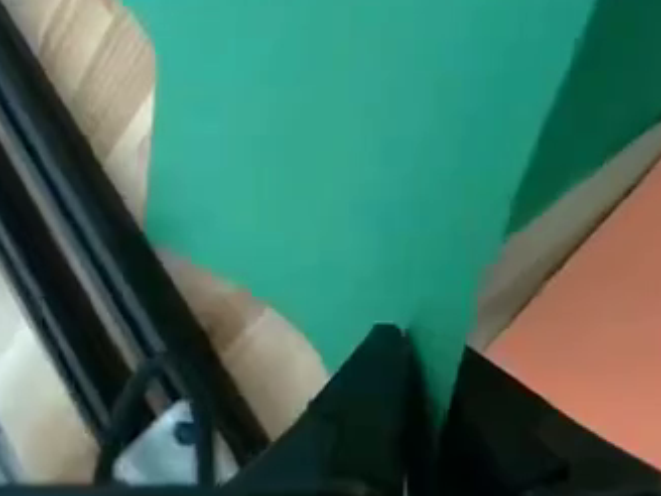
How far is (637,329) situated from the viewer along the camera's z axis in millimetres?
164

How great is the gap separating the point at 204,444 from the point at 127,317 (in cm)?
6.3

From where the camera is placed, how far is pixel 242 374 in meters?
0.257

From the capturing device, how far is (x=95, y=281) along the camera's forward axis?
0.933ft

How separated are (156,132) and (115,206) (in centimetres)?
3.9

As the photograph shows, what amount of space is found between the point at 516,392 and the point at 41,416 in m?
0.339

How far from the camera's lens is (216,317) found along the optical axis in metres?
0.263

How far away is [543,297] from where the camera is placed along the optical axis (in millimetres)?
180

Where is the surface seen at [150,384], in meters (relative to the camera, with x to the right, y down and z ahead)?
(-0.071, 0.054, 0.260)

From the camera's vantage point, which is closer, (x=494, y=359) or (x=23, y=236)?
(x=494, y=359)

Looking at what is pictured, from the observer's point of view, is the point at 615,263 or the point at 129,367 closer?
the point at 615,263

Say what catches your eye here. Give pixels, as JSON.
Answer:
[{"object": "green sheet", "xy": [349, 99]}]

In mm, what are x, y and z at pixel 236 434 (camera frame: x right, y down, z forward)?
(-35, 70, 246)

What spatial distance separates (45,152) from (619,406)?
25.0 cm

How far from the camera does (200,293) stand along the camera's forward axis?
26.7 centimetres

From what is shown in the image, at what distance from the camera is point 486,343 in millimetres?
191

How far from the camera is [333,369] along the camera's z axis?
22.9cm
